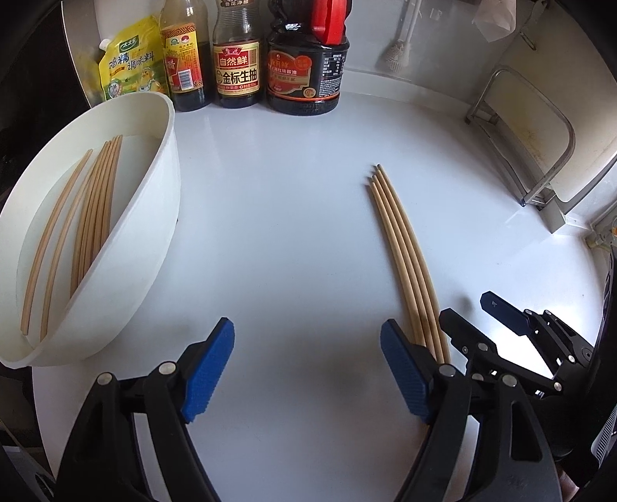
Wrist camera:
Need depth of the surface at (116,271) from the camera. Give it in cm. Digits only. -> 9.4
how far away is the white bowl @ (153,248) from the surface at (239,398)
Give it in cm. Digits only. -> 11.3
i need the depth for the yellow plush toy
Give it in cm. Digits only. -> not in the image
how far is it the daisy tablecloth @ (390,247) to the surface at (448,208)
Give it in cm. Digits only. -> not in view
